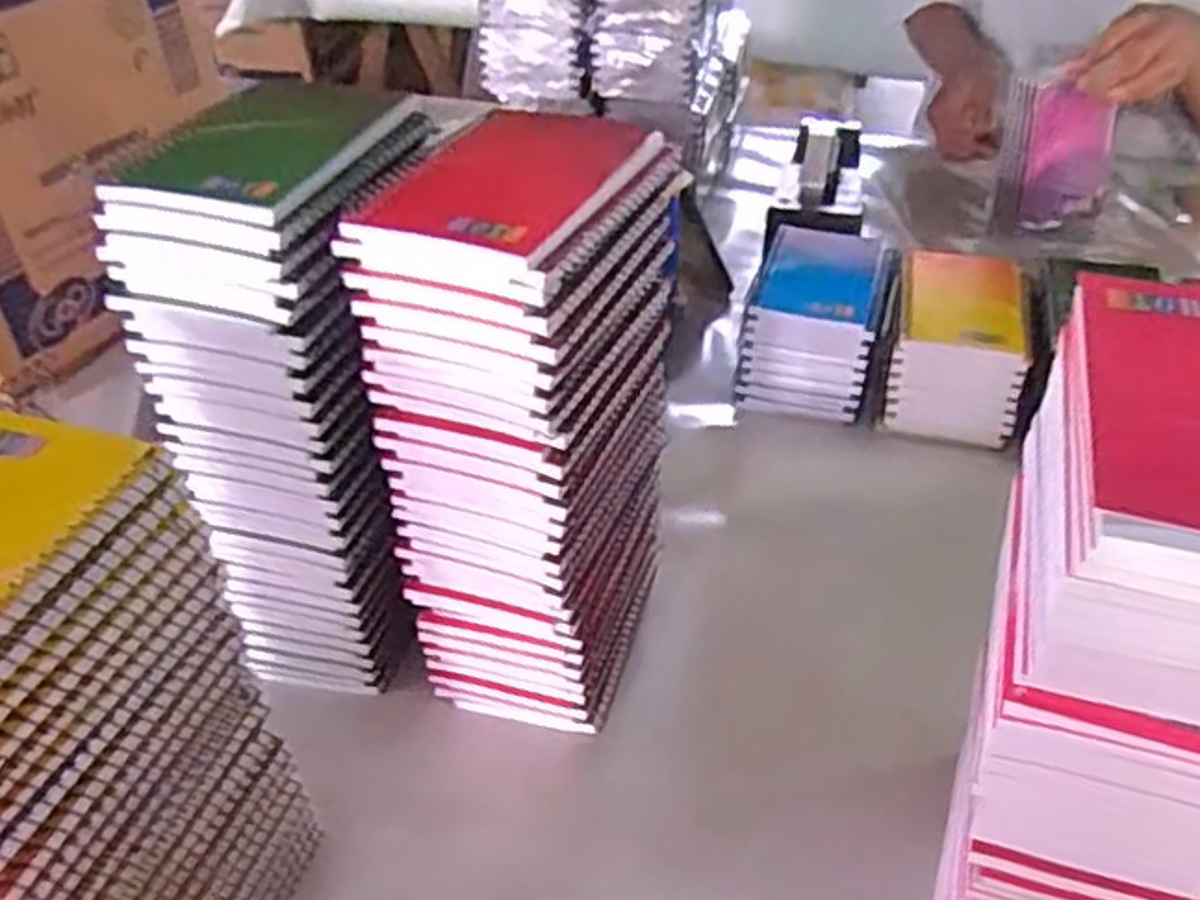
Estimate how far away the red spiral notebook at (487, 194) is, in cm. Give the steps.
Edges: (338, 253), (676, 158)
Actual size ≈ 14.8 cm
Size in the image = sqrt((676 - 338)^2 + (253 - 158)^2) = 351 px
Focal length ≈ 1050 px
Distance from the camera = focal length * actual size / size in the image = 1050 * 14.8 / 351 = 44.3 cm
